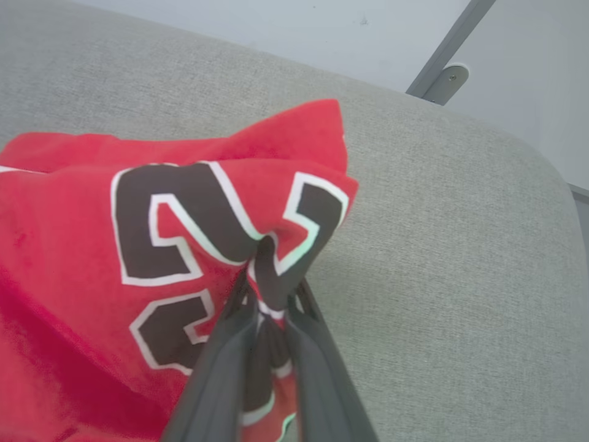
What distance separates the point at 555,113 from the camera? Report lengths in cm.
It's roughly 55.0 cm from the lens.

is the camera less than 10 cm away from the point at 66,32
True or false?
false

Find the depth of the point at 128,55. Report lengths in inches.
I'd say 9.2 in.

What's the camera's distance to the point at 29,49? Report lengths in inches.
Depth: 8.4 in.

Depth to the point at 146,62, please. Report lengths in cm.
About 23.6 cm.

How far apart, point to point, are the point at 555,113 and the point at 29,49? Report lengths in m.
Close to 0.749 m.

